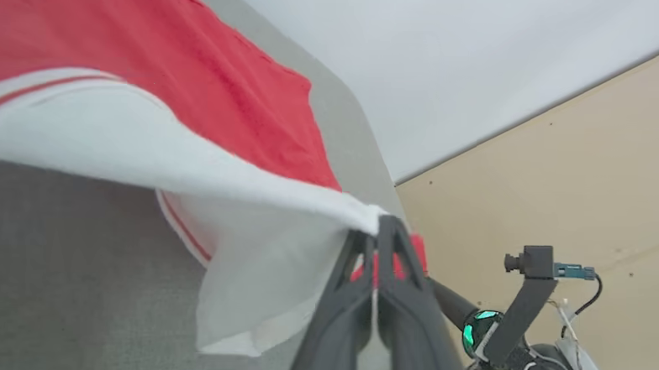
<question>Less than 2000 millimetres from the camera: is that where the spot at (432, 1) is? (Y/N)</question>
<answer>Y</answer>
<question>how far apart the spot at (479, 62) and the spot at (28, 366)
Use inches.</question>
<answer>about 43.9 inches</answer>
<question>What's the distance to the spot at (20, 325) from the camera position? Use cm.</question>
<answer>about 20.2 centimetres</answer>
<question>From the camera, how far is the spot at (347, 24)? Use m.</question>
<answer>about 0.860 metres</answer>
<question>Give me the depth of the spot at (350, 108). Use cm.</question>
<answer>about 72.6 centimetres</answer>
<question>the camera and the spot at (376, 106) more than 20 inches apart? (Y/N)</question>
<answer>Y</answer>
